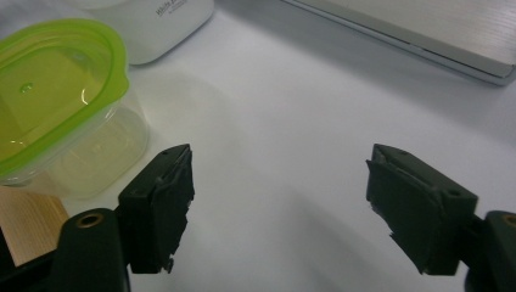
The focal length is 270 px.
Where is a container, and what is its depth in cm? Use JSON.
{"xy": [74, 130], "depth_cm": 11.8}
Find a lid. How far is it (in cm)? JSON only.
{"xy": [63, 78], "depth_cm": 15.0}
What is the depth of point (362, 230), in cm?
13.4
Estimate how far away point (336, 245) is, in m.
0.13
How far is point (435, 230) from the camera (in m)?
0.07
